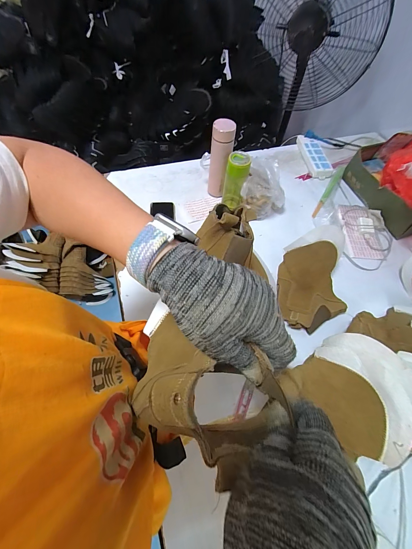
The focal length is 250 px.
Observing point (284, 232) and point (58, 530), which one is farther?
point (284, 232)

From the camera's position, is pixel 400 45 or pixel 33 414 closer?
pixel 33 414

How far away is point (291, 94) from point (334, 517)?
1.59 metres

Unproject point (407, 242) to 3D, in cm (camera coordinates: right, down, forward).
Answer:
(67.7, -10.7, 83.0)

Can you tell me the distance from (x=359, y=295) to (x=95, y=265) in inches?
55.84

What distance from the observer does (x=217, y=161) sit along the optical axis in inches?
29.66

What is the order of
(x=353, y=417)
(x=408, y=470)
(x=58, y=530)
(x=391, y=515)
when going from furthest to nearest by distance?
(x=408, y=470), (x=391, y=515), (x=353, y=417), (x=58, y=530)

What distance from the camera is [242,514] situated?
0.14 metres

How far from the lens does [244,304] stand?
0.618 feet

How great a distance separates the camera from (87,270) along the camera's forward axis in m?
1.44

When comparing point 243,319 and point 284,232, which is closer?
point 243,319

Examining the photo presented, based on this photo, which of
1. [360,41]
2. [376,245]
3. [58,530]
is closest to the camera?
[58,530]

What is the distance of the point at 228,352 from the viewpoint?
0.639 feet

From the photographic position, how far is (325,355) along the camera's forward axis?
454 millimetres

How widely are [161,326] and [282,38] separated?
1323 millimetres

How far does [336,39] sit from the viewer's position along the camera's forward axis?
1.01 m

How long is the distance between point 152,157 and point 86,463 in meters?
1.56

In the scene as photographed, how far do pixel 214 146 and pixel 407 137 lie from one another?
0.71 metres

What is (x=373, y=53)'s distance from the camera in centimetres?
102.5

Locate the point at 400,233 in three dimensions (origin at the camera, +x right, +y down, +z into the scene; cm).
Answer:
(62.2, -13.1, 79.1)

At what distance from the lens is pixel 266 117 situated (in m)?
1.71

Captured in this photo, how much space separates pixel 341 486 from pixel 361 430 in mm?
338

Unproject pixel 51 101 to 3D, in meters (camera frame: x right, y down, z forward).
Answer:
(-0.887, -0.996, 1.423)
